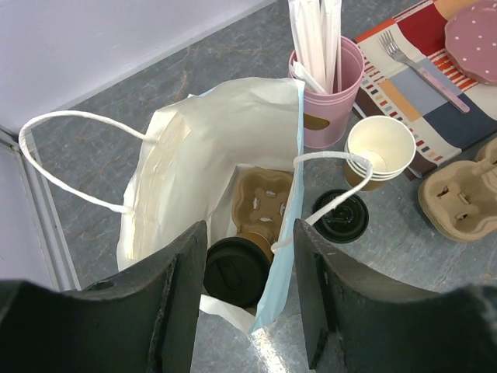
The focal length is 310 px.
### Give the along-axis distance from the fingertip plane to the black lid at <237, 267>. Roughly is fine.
~8 cm

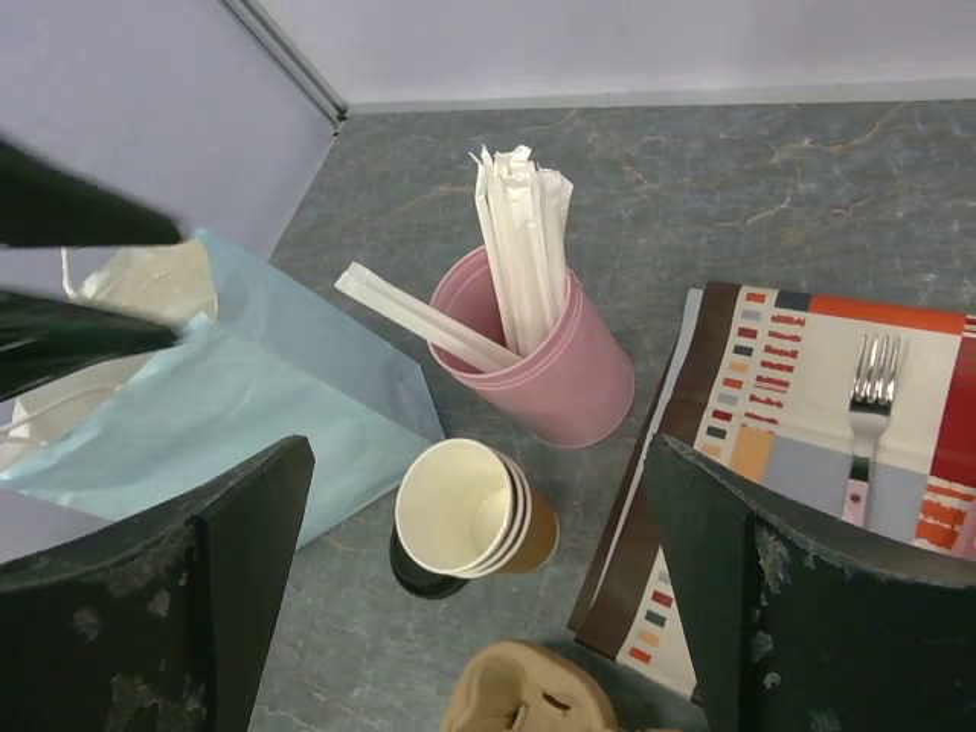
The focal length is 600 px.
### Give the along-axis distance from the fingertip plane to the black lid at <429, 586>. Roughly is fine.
~10 cm

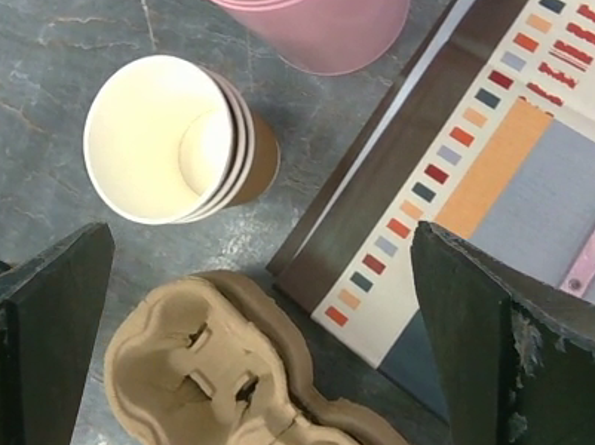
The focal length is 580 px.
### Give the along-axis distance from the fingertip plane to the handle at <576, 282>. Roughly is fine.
~8 cm

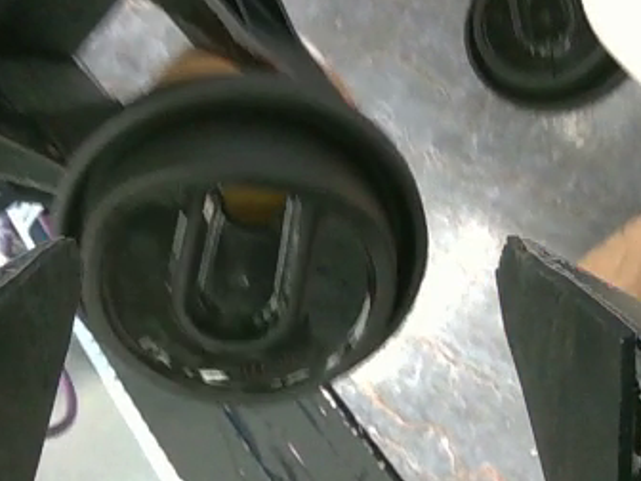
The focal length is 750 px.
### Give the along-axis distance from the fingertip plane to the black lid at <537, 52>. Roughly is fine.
~19 cm

